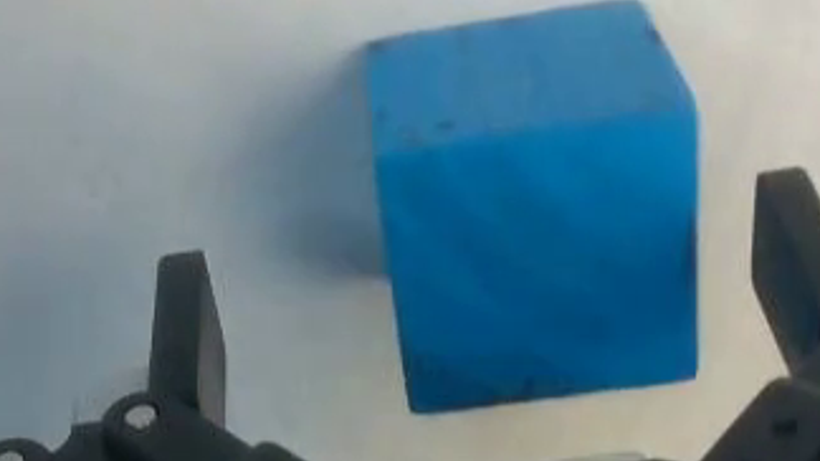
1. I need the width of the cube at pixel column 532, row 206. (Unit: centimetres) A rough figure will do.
Somewhere near 5 centimetres.
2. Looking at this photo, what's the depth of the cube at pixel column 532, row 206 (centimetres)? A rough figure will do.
Maybe 24 centimetres.
